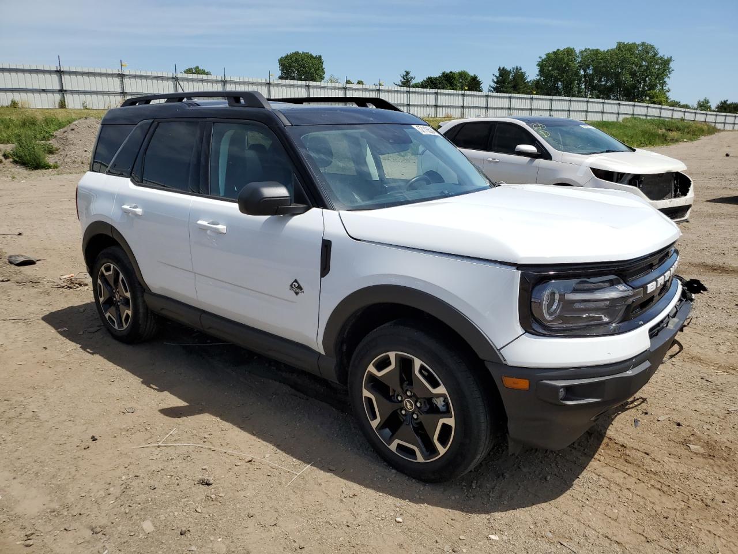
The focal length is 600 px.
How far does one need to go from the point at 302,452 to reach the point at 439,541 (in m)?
1.04

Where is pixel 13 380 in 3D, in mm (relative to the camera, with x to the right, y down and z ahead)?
(-2660, 775, 4523)

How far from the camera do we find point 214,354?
4977 mm

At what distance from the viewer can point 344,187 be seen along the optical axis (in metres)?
3.48

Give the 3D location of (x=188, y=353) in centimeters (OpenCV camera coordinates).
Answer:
(-150, 63, 501)

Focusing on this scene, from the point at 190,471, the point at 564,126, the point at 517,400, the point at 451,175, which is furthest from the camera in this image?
the point at 564,126

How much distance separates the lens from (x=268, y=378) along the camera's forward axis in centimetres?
448

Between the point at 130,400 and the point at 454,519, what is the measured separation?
246 centimetres

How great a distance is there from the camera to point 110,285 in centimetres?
509

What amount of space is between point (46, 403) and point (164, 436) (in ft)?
3.52

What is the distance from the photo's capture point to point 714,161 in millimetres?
23234

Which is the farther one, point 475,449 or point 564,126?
point 564,126

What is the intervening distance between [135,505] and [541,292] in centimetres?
224

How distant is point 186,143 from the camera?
4289 mm

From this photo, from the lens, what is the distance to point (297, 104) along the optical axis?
4.19 meters

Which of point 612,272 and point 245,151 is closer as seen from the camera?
point 612,272

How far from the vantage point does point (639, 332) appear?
9.13 feet

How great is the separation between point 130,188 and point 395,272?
2.74 metres

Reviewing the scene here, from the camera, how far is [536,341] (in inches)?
104

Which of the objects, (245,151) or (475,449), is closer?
(475,449)

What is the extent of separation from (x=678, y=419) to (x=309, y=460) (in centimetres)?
228

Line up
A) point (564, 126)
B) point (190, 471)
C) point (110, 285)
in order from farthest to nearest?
point (564, 126)
point (110, 285)
point (190, 471)

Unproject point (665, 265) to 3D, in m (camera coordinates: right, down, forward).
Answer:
(1.58, -0.06, 3.22)
